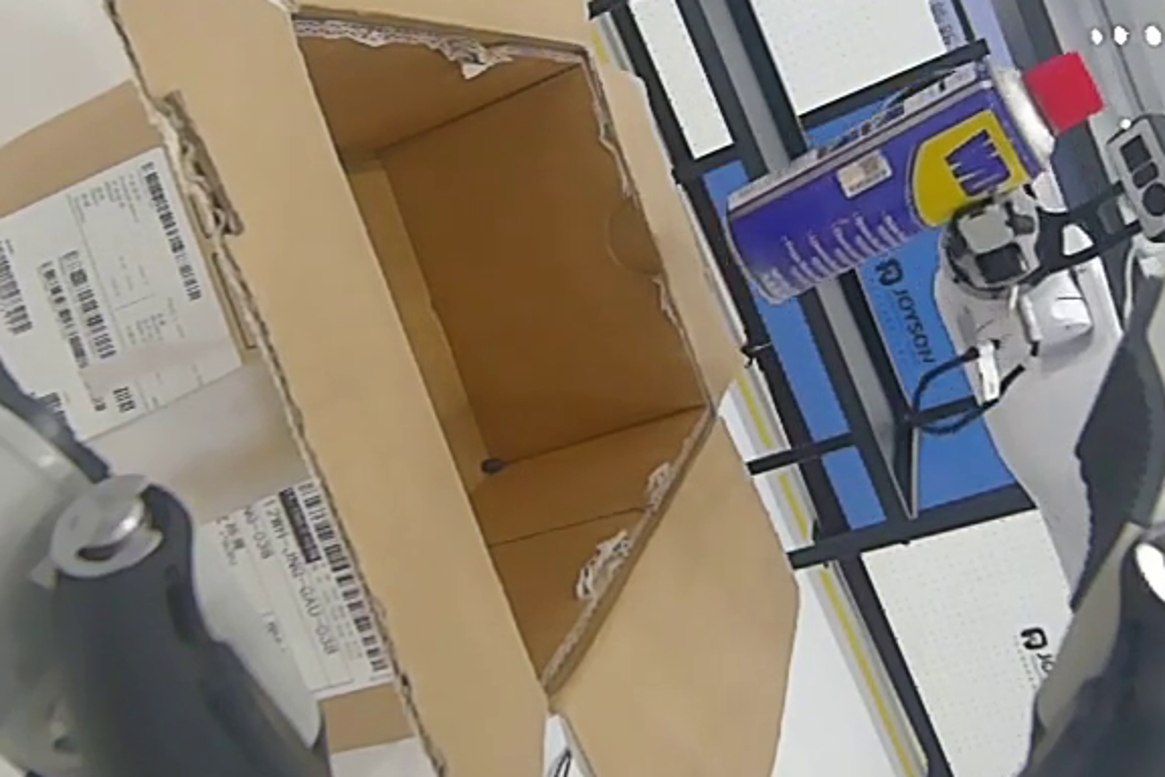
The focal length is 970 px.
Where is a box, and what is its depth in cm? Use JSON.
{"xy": [452, 251], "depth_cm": 62.0}
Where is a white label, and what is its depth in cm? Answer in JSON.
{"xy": [92, 288], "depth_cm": 31.7}
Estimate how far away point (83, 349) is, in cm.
32.2
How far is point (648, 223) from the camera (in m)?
0.588
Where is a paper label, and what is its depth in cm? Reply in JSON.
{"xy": [290, 563], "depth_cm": 27.6}
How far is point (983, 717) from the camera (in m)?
3.612
